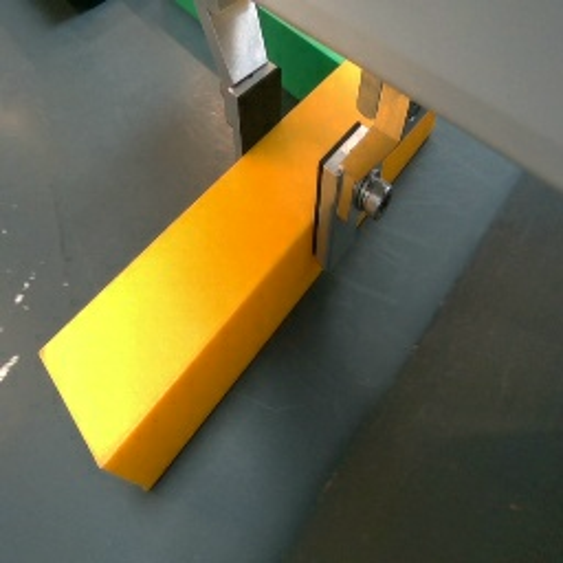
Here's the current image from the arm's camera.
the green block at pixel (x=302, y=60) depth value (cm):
18.9
